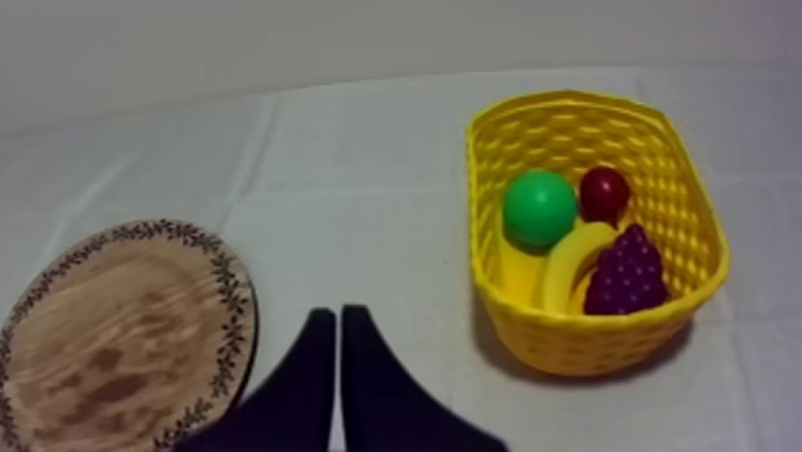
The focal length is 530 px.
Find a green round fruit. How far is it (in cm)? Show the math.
Pixel: (539, 207)
Edge pixels: (508, 239), (567, 179)
Size in pixels = √((567 - 508)² + (239 - 179)²) = 84 px
Physical size ≈ 6.9 cm
Depth = focal length × physical size / size in pixels = 530 × 6.9 / 84 = 43.5 cm
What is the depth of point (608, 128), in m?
0.421
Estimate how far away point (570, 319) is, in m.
0.273
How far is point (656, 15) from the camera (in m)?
0.553
